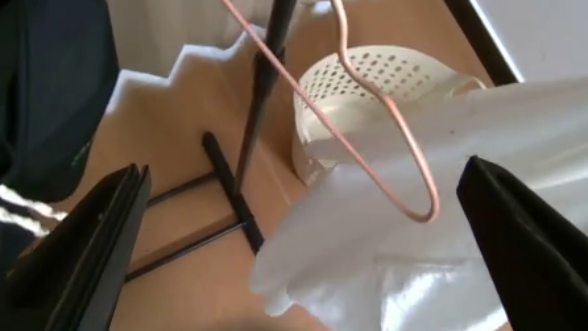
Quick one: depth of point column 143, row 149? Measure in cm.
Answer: 128.3
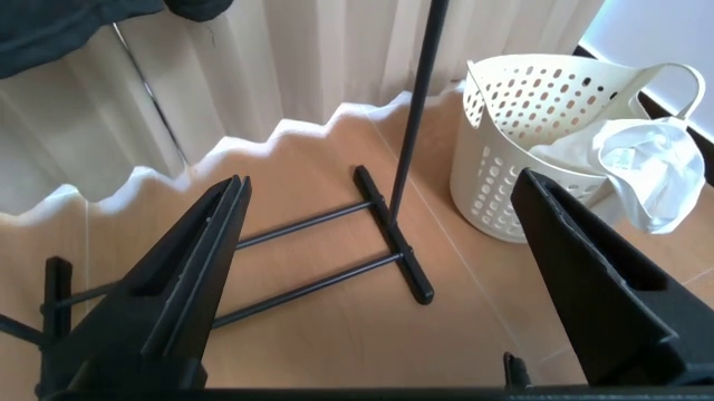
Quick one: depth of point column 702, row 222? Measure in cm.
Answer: 98.0
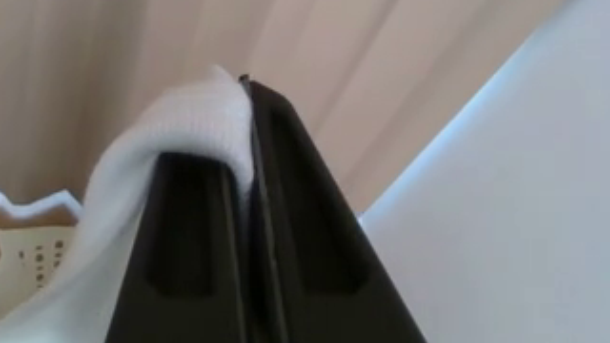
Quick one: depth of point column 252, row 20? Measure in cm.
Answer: 99.2
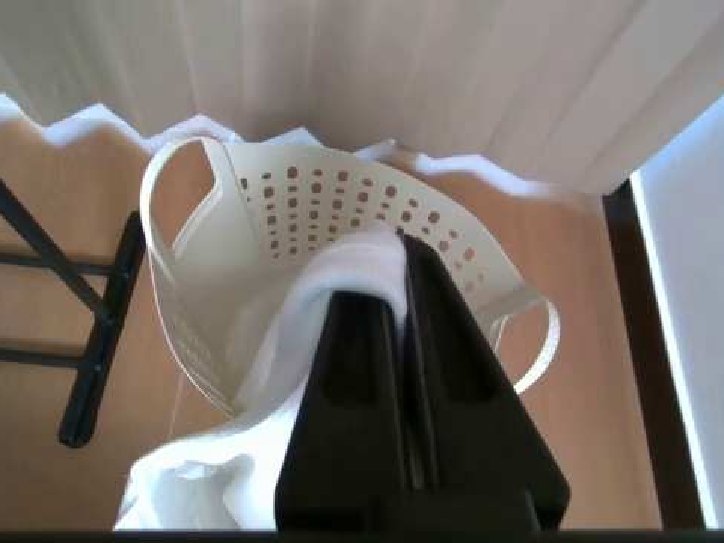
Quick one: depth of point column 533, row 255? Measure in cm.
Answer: 102.2
